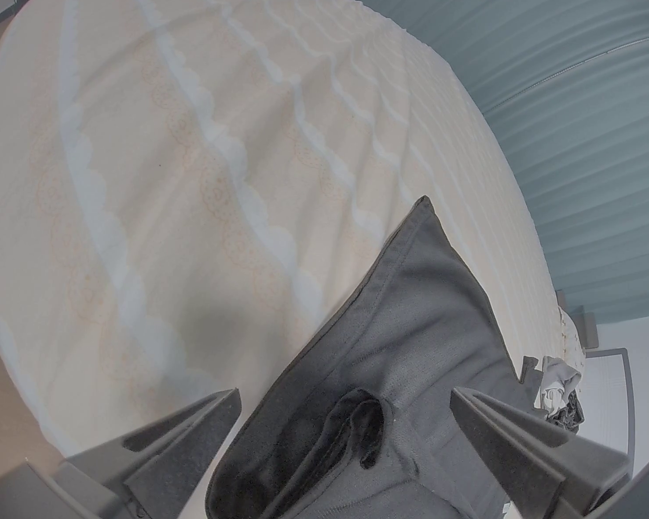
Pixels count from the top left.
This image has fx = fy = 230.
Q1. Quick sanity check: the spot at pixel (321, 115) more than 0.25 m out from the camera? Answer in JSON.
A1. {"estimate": false}

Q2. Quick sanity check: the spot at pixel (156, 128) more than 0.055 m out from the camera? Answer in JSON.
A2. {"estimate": true}

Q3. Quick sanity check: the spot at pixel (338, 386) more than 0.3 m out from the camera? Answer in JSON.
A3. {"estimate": false}

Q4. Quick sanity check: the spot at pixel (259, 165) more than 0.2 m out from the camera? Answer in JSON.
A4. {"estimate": false}

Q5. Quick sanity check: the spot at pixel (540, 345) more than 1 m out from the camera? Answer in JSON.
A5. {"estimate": false}

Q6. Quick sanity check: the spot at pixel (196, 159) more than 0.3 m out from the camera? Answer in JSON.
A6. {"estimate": false}

